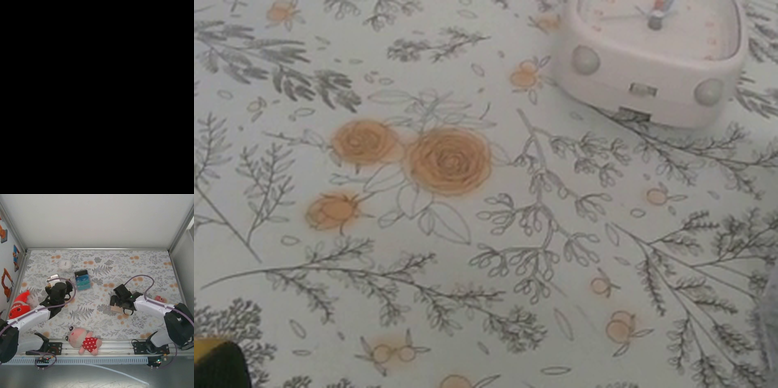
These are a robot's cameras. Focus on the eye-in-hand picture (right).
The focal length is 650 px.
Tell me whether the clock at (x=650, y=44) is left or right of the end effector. right
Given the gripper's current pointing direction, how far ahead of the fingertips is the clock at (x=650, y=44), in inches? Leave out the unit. 9.0
